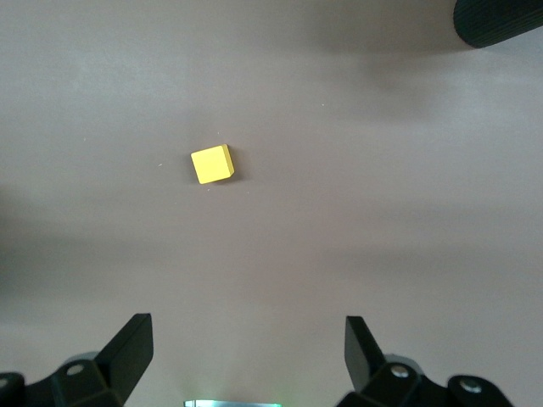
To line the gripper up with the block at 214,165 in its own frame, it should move 7.5 centimeters left and 8.0 centimeters up.
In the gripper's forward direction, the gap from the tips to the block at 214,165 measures 34.4 centimeters.
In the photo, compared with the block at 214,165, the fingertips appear lower.
